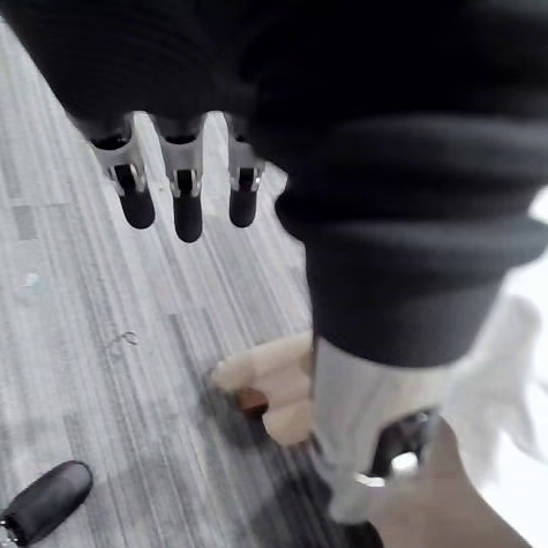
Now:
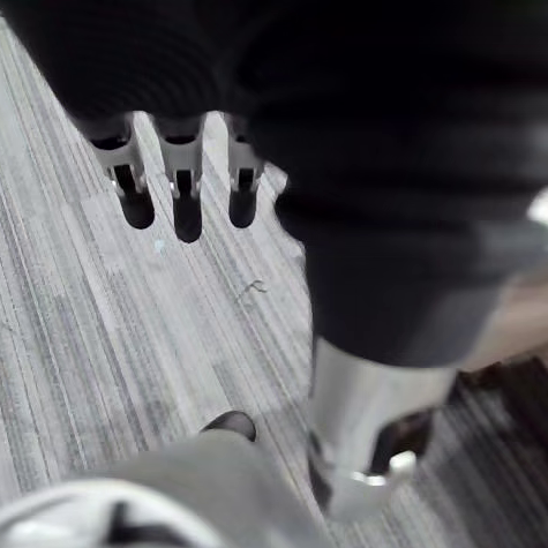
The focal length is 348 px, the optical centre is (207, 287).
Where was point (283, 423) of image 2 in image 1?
[125, 480]
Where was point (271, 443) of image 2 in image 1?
[109, 500]
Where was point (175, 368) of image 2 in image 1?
[20, 416]
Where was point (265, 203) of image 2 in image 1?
[152, 257]
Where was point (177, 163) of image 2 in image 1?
on the gripper
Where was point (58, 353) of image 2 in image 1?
out of view
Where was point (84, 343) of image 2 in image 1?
out of view
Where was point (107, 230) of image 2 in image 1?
out of view
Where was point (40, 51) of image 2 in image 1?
on the gripper
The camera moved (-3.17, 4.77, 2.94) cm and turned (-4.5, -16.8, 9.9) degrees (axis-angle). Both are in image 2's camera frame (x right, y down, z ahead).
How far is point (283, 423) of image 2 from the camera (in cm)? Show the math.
Match in image 1: (125, 480)
Lens distortion: small
Without the rotation = (125, 480) rotated by (4.5, 16.8, -9.9) degrees = (259, 446)
Disparity in x = 259 - 283 = -24 px
Pixels from centre = 259 - 207 = 52 px
Depth = (focal length * move right - pixels from centre * move ahead) / disparity = (348 * (-3.17) - 52 * 2.94) / (-24) = (-1103.16 - 152.88) / (-24) = -1256.04 / (-24) = 52.3 cm
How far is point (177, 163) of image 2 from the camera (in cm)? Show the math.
Match in image 1: it moves with the camera, so can't triangulate
Depth: about 14.4 cm
